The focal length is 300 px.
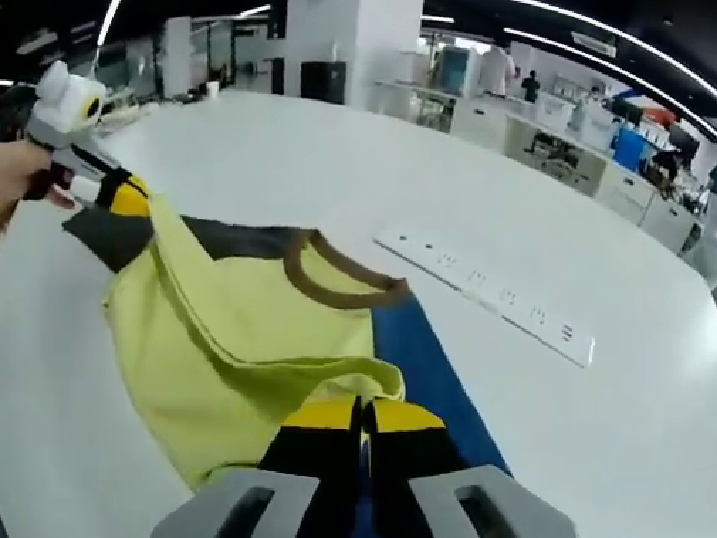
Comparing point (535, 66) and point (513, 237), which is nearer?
point (513, 237)

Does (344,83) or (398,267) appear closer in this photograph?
(398,267)

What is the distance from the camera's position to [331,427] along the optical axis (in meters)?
0.087

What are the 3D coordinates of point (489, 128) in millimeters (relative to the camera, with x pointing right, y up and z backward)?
(919, 992, -1815)

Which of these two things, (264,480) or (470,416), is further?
(470,416)

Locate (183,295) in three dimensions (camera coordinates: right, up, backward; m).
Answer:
(-0.152, -0.024, -0.230)

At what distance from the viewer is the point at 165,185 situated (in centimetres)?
45.6

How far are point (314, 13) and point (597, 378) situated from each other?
326.1 centimetres

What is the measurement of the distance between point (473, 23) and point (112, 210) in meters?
6.429

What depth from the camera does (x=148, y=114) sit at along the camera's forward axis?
3.413 feet

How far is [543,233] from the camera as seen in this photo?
0.425 m

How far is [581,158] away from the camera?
10.240 feet

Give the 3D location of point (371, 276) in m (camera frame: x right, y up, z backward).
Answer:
(0.013, -0.007, -0.306)

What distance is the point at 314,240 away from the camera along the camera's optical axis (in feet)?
1.119

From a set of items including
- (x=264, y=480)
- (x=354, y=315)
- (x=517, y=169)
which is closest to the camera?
(x=264, y=480)

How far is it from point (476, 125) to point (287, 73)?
6.997 feet

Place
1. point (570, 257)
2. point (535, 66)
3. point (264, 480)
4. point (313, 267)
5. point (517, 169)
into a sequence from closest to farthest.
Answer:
point (264, 480), point (313, 267), point (570, 257), point (517, 169), point (535, 66)

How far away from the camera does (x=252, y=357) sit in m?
0.214

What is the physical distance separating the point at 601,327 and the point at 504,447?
0.220m

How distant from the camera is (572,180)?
3041 mm

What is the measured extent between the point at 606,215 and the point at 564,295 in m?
0.450

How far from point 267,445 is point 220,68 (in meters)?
6.525

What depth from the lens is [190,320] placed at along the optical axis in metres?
0.227
